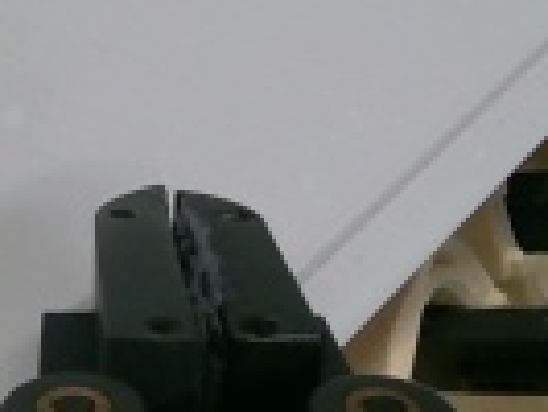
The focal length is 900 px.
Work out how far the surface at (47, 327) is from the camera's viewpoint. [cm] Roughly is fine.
I'd say 9 centimeters.
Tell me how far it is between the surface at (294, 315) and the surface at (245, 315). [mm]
About 4 millimeters, straight-line.
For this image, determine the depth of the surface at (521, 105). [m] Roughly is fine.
That's 0.15 meters.
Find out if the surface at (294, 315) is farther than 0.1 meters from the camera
nope
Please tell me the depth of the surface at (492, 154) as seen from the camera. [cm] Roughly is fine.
14 centimeters from the camera.
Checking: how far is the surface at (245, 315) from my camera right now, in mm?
About 81 millimeters.
